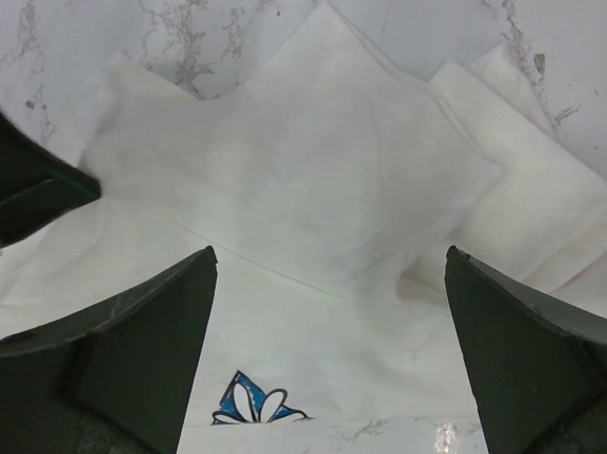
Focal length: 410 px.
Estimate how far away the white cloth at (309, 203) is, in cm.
29.8
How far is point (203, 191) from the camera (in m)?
0.291
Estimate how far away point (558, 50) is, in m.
0.278
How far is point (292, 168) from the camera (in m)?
0.288
